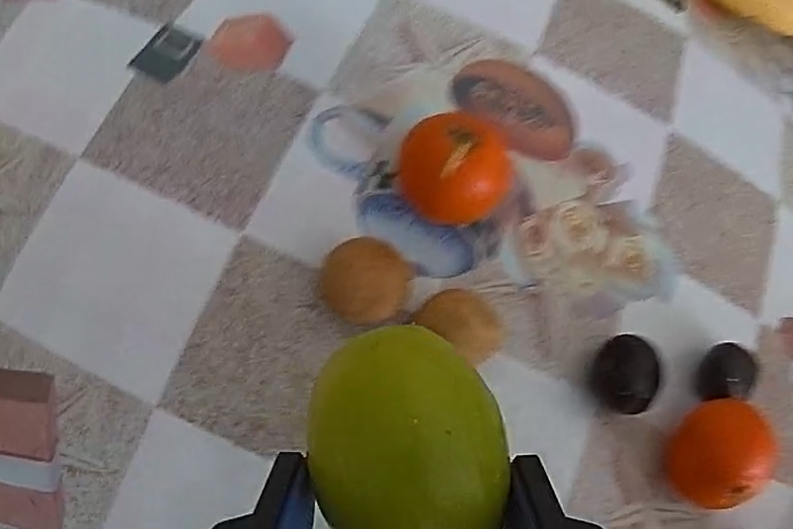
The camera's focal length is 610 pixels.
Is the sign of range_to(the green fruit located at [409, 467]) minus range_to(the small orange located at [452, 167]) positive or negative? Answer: negative
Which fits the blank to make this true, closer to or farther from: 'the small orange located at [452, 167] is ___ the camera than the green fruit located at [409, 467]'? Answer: farther from
